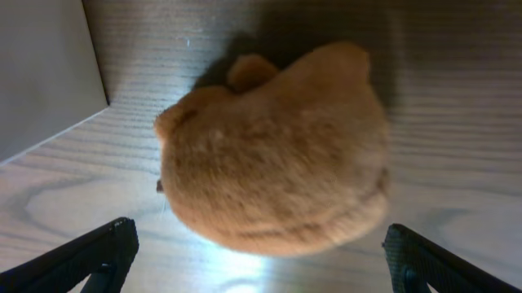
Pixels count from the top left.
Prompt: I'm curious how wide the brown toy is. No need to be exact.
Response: 9 cm

